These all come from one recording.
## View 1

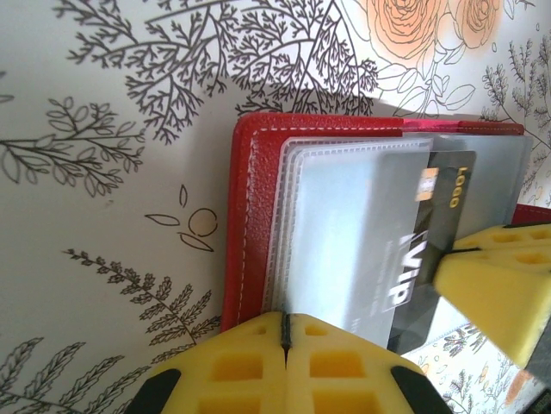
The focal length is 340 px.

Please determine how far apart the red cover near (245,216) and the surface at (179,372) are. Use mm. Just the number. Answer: 34
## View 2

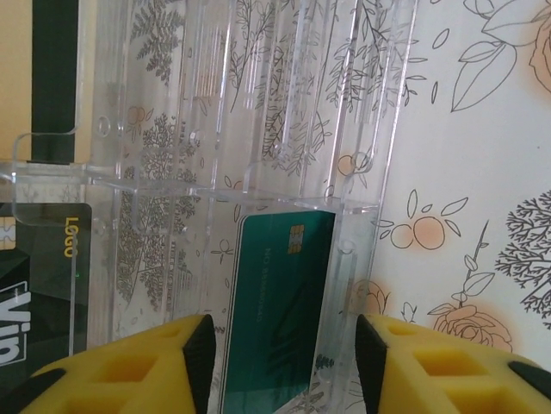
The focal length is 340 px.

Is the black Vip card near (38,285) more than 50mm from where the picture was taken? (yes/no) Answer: yes
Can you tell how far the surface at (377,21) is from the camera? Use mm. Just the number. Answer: 133
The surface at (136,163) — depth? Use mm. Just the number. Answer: 214
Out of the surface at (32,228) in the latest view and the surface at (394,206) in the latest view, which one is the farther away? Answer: surface at (394,206) in the latest view
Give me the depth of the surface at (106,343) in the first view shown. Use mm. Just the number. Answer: 75
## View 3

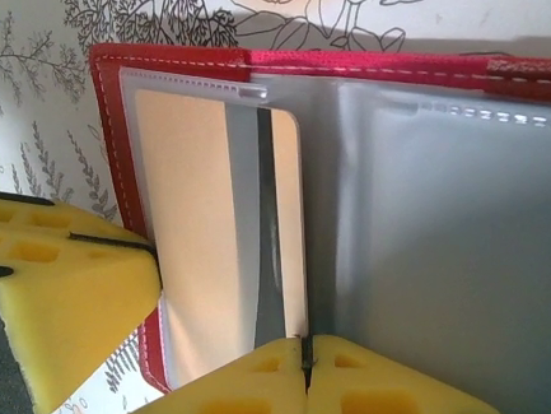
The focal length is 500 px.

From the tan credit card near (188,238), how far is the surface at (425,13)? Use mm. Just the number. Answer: 75
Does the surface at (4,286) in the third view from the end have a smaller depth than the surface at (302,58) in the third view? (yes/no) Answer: yes
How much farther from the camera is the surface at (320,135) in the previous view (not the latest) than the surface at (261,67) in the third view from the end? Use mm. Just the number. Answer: 70
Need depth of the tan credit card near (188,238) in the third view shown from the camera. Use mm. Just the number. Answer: 122
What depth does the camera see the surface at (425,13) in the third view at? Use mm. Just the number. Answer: 72
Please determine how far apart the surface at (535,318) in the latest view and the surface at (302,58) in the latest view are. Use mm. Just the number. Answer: 55
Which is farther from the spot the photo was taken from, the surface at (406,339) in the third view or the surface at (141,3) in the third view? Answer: surface at (141,3) in the third view
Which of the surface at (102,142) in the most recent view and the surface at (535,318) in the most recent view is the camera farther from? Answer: surface at (102,142) in the most recent view
